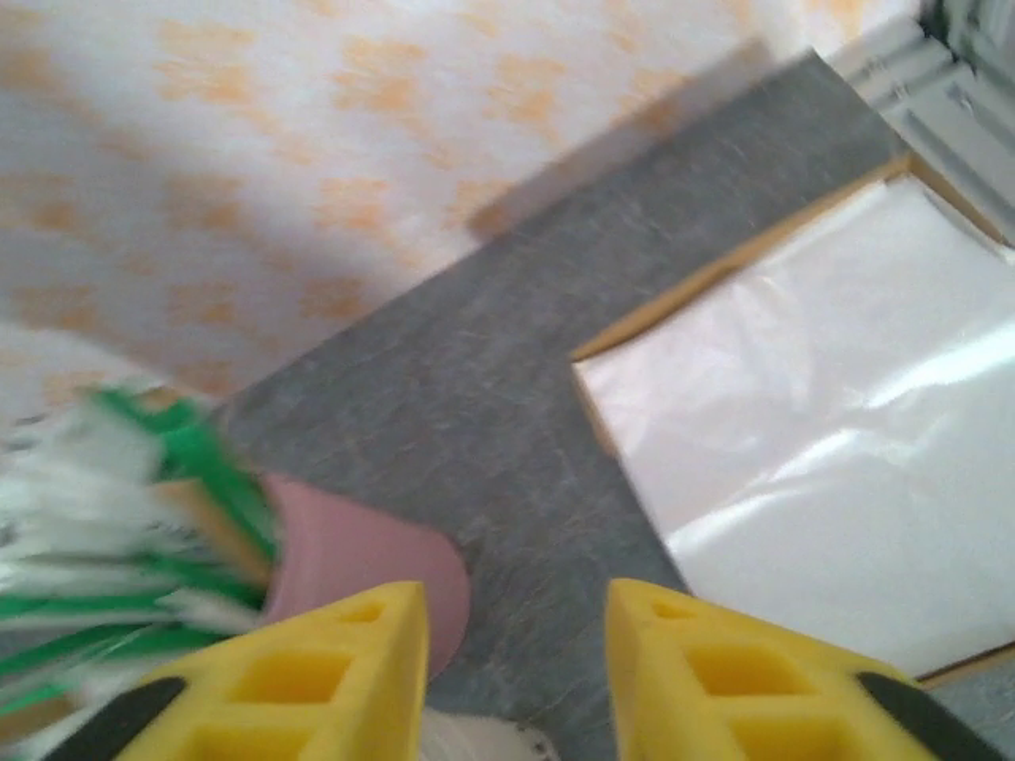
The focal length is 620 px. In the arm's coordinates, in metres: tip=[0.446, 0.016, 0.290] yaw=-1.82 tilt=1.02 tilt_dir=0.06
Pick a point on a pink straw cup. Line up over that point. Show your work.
Pink straw cup: pixel (343, 547)
Going straight down, the gripper lands at: (752, 675)
Offset right in the picture ≈ -0.161 m
Offset up in the picture ≈ 0.054 m
Picture right, in the arm's axes = (cos(yaw), sin(yaw)) = (cos(-1.82), sin(-1.82)) = (-0.247, -0.969)
Picture up, in the arm's axes = (-sin(yaw), cos(yaw)) = (0.969, -0.247)
Move = offset right × picture right + offset up × picture up = -0.161 × (-0.247, -0.969) + 0.054 × (0.969, -0.247) = (0.092, 0.143) m
Goal = tip + move = (0.446, 0.016) + (0.092, 0.143) = (0.538, 0.159) m
Distance to move = √(0.092² + 0.143²) = 0.170 m
Lined up before moving (within 0.02 m)? 0.170 ≥ 0.02, so no
